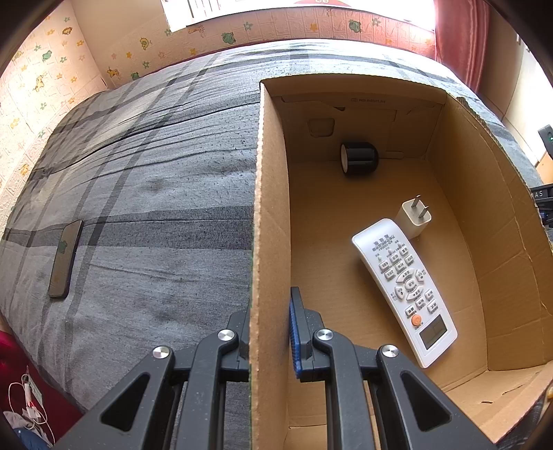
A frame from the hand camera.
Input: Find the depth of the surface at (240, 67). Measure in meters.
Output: 0.463
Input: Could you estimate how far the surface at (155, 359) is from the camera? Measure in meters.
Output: 0.060
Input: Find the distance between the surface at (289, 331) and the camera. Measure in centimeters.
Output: 9.4
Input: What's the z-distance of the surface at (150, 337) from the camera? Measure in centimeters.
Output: 16.7
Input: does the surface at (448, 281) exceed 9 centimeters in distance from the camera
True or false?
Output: true
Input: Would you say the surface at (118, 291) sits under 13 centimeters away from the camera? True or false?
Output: false
